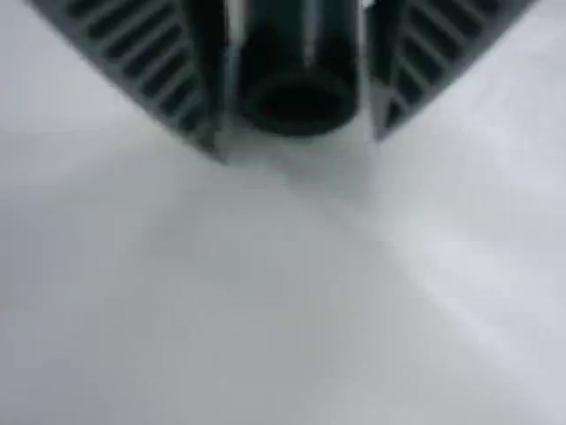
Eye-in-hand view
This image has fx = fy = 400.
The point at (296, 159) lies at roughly 12.0 cm from the camera.
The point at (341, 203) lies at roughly 12.4 cm from the camera.
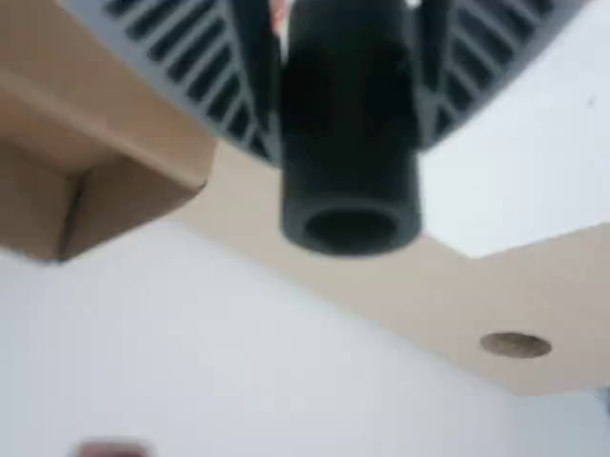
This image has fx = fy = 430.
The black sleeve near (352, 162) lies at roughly 11.5 cm from the camera.
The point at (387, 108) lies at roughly 12.1 cm from the camera.
